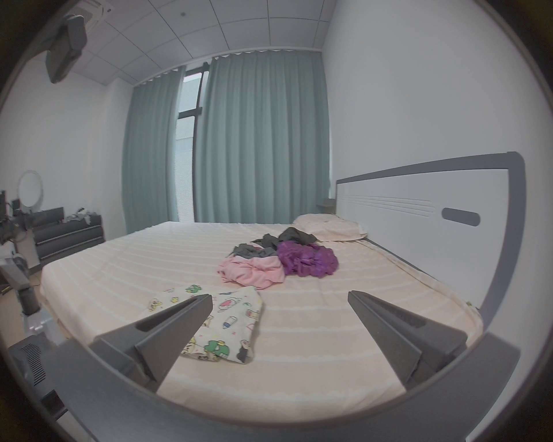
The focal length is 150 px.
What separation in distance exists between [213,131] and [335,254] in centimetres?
197.2

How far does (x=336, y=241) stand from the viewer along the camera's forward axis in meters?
0.925

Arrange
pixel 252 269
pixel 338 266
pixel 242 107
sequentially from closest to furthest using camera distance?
1. pixel 252 269
2. pixel 338 266
3. pixel 242 107

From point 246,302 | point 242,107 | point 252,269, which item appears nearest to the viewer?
point 246,302

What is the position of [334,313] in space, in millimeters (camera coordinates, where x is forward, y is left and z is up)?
(347, -156, -247)

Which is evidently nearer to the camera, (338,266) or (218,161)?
(338,266)

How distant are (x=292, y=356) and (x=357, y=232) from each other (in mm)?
879

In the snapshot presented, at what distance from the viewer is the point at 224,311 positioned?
0.315 meters

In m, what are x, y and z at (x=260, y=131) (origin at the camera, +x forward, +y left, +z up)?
(1.649, 0.186, 1.095)

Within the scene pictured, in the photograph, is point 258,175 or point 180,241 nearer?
point 180,241

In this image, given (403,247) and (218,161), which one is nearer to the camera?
(403,247)

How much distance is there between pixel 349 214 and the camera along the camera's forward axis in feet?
3.832

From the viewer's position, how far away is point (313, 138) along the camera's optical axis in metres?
1.667

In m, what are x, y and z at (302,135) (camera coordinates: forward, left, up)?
(1.669, -0.330, 1.052)

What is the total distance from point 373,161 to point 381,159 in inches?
3.52

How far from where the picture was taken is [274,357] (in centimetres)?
23.3

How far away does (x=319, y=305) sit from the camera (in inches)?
15.12

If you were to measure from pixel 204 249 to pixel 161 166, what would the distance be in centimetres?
182.5

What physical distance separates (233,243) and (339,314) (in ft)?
2.433

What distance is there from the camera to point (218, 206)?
1850mm

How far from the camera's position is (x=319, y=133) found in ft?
5.409

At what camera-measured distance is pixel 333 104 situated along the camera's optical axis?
1382 mm

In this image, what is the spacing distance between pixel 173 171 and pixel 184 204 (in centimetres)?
49.6
